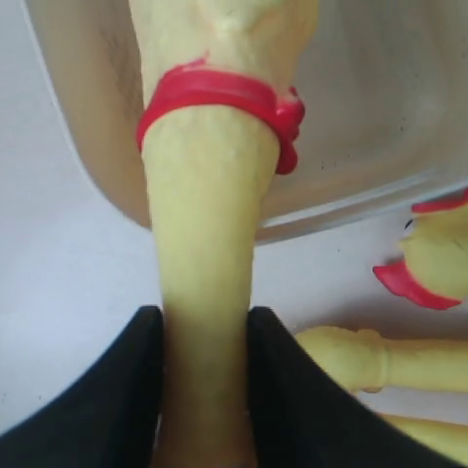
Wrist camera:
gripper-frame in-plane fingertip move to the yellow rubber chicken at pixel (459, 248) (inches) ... 5.2 right, 1.3 down
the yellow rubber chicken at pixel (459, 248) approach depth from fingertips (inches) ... 5.1
